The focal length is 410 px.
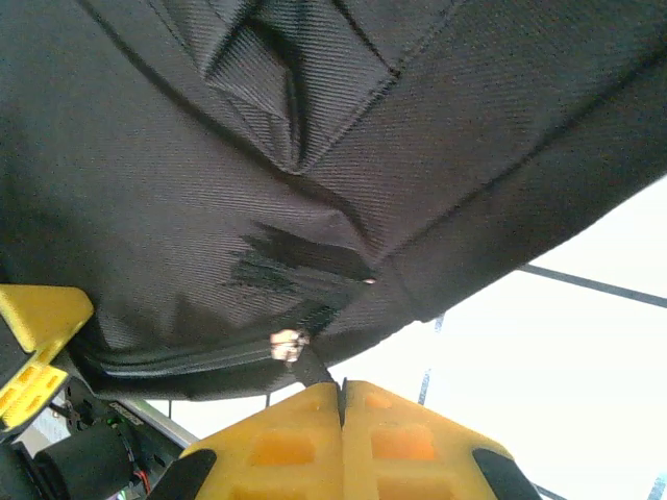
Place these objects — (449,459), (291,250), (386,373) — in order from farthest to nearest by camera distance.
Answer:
1. (386,373)
2. (291,250)
3. (449,459)

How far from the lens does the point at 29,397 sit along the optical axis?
7.61 inches

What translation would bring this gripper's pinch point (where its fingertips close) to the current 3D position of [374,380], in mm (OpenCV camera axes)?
(21, 36, 135)

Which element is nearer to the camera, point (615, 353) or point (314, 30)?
point (314, 30)

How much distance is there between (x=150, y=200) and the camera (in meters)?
0.180

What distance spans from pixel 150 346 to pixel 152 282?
0.031 meters

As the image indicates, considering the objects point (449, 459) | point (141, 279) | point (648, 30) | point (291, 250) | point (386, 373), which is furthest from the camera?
point (386, 373)

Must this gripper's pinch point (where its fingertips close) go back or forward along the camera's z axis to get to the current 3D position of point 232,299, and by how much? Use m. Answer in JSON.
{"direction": "forward", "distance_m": 0.077}

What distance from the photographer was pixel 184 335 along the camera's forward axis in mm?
182

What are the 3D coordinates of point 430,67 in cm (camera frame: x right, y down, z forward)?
(2.9, -5.6, 12.1)

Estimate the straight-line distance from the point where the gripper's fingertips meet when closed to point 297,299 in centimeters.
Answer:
7.0

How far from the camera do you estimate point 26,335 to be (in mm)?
169

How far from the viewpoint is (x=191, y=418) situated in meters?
0.325

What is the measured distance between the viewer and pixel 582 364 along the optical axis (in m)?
0.172

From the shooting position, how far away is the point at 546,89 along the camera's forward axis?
0.109 meters

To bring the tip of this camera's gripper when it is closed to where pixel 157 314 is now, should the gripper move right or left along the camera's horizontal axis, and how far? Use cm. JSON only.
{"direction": "left", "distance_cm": 8.2}

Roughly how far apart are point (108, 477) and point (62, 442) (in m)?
0.049

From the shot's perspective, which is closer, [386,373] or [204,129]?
[204,129]

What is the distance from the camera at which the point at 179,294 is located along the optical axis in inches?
7.11

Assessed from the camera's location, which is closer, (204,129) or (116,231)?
(204,129)

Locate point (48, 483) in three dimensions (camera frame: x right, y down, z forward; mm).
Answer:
(-218, 176, 312)

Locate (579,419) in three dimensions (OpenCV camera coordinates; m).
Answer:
(0.106, 0.071, 0.176)

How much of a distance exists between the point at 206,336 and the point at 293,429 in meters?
0.117

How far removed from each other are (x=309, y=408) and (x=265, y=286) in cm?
9.1

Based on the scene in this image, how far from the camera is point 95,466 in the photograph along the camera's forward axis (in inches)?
13.05

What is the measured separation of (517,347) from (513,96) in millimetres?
116

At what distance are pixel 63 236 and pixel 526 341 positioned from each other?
0.236 metres
